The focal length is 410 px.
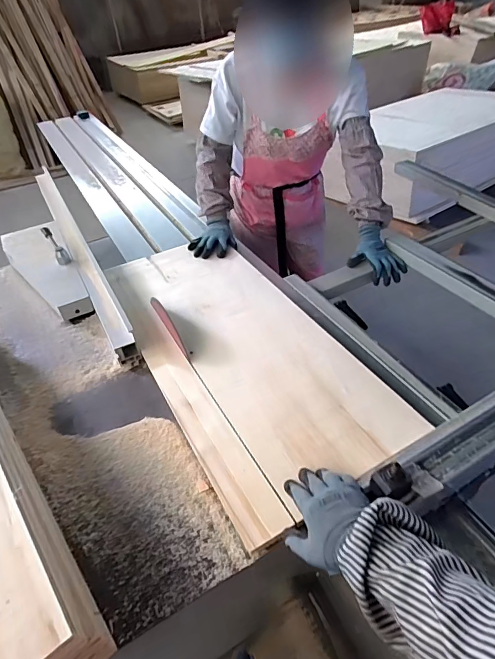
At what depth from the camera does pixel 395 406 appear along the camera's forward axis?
0.66 meters

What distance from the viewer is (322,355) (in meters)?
0.76

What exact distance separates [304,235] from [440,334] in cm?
61.4

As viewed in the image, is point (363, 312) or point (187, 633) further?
point (363, 312)

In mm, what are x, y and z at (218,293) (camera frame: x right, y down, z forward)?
(-66, -81, 929)

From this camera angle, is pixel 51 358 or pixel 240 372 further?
pixel 51 358

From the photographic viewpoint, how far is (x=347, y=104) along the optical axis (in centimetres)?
103.9

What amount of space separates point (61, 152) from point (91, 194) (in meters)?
0.45

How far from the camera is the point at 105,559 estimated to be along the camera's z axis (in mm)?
544

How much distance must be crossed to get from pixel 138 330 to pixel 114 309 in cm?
6.8

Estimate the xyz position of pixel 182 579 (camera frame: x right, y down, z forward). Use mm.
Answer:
(-83, 318, 521)

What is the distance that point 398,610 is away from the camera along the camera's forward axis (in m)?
0.36

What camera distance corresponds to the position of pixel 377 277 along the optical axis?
1055 mm

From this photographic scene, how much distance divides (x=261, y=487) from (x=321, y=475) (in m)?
0.09

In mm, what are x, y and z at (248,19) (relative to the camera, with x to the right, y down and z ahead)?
(2, -694, 918)

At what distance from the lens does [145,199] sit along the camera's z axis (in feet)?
4.39

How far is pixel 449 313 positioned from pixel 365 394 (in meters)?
0.87

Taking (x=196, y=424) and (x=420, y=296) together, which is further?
(x=420, y=296)

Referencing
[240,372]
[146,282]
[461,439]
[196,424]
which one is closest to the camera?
[461,439]

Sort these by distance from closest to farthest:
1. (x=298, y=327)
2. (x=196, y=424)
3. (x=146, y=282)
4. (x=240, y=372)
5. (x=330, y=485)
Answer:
(x=330, y=485) < (x=196, y=424) < (x=240, y=372) < (x=298, y=327) < (x=146, y=282)

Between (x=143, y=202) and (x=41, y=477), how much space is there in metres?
0.94

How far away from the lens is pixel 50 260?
100.3 centimetres

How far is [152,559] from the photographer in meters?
0.54
